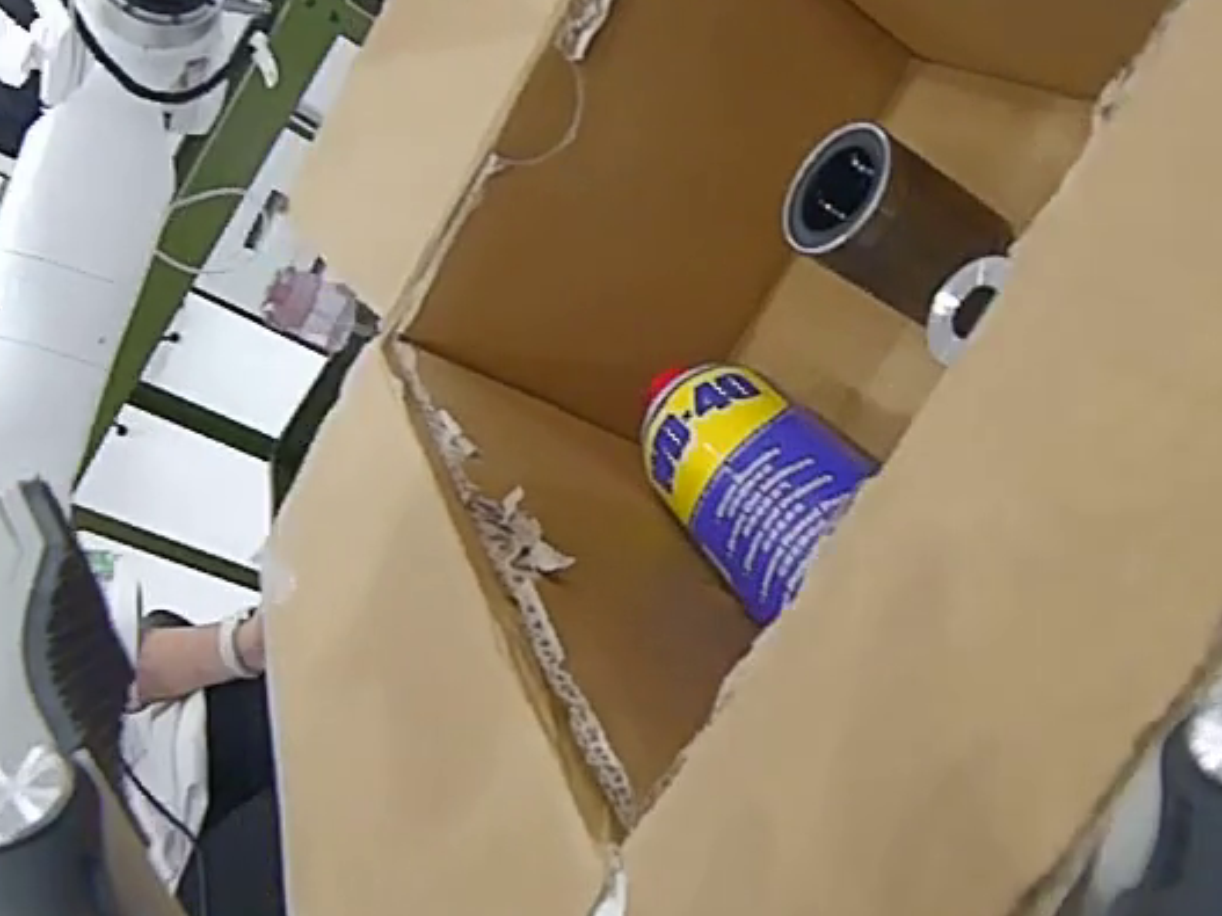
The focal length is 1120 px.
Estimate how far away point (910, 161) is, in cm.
38.3
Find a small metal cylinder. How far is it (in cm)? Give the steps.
Position in the image: (866, 202)
Edge pixels: (849, 279), (932, 168)
Apparent size = √((932 − 849)² + (279 − 168)²) = 139 px
Real size ≈ 4.8 cm
Distance from the camera = focal length × real size ÷ apparent size = 1120 × 4.8 ÷ 139 = 38.7 cm
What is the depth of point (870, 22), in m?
0.494
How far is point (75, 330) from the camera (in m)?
0.619
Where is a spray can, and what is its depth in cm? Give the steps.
Position in the image: (743, 464)
Edge pixels: (689, 531), (796, 406)
Apparent size = √((796 − 689)² + (531 − 406)²) = 165 px
Real size ≈ 5.9 cm
Distance from the camera = focal length × real size ÷ apparent size = 1120 × 5.9 ÷ 165 = 40.0 cm
